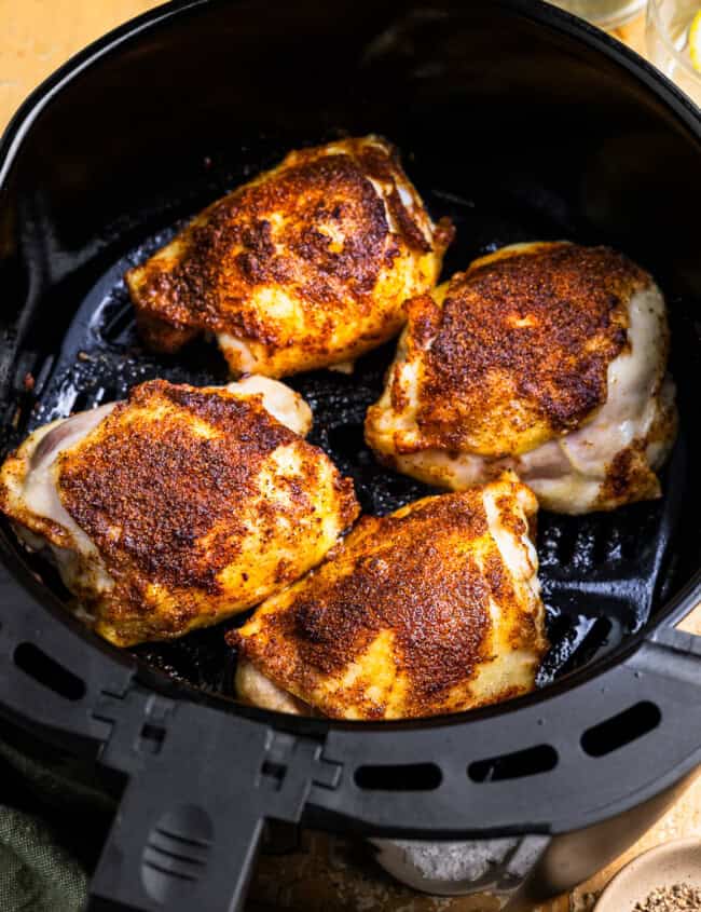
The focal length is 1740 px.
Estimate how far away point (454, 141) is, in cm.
70.3
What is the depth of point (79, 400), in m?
0.666
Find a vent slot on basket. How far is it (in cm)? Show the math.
Location: (514, 764)
Opposite edges: (467, 774), (557, 756)
Span in pixels = √((557 - 467)² + (774 - 756)²) = 92 px
Physical span ≈ 2.7 cm
Depth = focal length × physical span / span in pixels = 1740 × 2.7 / 92 = 51.1 cm
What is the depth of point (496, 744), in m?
0.480
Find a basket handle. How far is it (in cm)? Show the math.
Location: (193, 804)
Opposite edges: (120, 910), (251, 720)
Span in pixels = √((251 - 120)² + (910 - 720)²) = 231 px
Physical span ≈ 6.2 cm
Depth = focal length × physical span / span in pixels = 1740 × 6.2 / 231 = 46.7 cm
